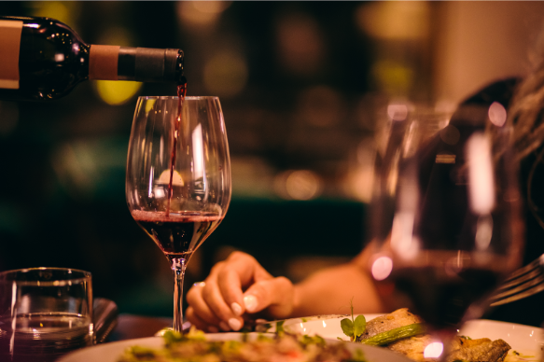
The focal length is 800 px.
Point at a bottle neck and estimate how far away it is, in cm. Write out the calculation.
Location: (135, 63)
Endpoints: (89, 62), (182, 66)
Size in the image = √((182 - 89)² + (66 - 62)²) = 93 px
Physical size ≈ 8.2 cm
Depth = focal length · physical size / size in the image = 800 · 8.2 / 93 = 70.5 cm
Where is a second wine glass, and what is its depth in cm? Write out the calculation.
Location: (447, 215)
Endpoints: (436, 356), (460, 106)
Size in the image = √((460 - 436)² + (356 - 106)²) = 251 px
Physical size ≈ 15.2 cm
Depth = focal length · physical size / size in the image = 800 · 15.2 / 251 = 48.4 cm
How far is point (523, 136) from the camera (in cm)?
98.7
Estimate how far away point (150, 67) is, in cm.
70.0
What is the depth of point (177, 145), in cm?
69.2
